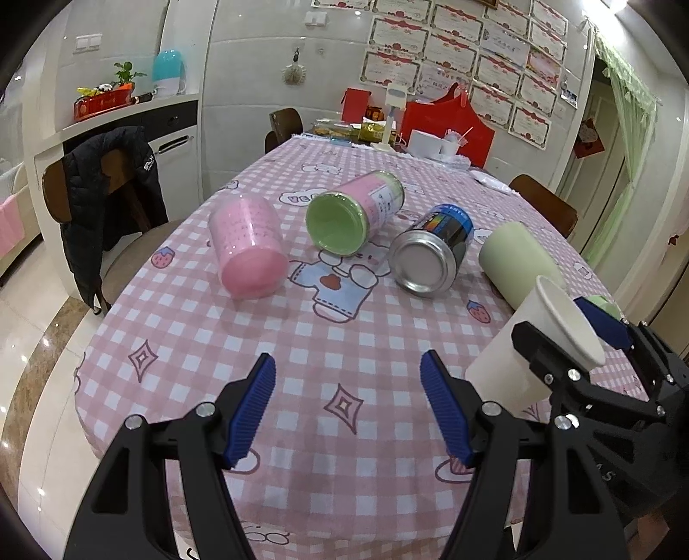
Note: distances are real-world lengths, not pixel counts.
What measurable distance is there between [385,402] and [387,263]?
6.08 inches

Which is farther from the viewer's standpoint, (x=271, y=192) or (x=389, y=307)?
(x=271, y=192)

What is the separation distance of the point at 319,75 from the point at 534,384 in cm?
137.3

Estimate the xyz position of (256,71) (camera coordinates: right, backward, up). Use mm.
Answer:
(-442, -927, 1064)

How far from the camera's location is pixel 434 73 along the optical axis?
90.5 centimetres

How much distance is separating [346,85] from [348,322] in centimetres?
126.0

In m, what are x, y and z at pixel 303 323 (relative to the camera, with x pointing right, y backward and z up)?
(-0.032, -0.196, -0.027)

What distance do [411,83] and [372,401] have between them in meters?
1.35

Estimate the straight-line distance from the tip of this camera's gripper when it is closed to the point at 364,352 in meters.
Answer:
0.06

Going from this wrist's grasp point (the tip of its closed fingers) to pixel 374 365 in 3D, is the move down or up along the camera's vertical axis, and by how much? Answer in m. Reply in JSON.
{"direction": "down", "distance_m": 0.020}

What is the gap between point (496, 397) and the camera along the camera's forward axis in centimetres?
13.9

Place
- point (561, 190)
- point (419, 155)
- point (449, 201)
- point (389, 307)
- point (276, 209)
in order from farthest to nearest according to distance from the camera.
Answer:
point (561, 190), point (419, 155), point (449, 201), point (276, 209), point (389, 307)

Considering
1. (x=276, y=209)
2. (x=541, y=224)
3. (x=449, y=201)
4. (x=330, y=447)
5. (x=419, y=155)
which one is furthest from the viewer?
(x=419, y=155)

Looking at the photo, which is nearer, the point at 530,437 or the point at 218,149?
the point at 530,437

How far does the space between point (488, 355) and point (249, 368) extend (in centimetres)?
15.6

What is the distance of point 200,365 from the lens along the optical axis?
15.1 cm

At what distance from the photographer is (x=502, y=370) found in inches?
5.32

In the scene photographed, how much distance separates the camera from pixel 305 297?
0.22m

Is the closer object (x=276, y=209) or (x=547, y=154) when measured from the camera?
(x=276, y=209)

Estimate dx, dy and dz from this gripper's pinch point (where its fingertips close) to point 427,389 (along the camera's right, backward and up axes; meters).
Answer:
(0.036, 0.024, -0.010)

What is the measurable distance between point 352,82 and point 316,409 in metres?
1.33

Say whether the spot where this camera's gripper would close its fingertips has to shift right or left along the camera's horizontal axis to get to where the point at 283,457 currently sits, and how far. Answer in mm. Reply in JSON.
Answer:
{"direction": "left", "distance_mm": 34}

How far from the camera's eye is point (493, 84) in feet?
2.89

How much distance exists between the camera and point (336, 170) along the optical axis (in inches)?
19.27

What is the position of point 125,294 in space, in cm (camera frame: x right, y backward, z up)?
(-19.3, -17.3, -0.6)

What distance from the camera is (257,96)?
1.02 metres

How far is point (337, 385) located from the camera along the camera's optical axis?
0.534 ft
